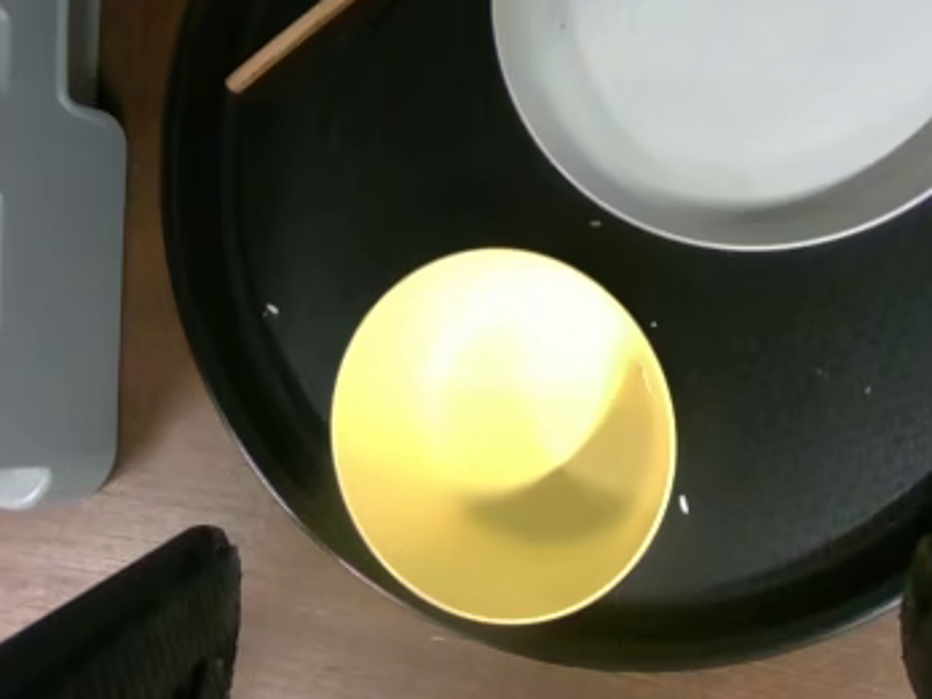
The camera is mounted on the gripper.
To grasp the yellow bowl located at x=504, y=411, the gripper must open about 0.119m.
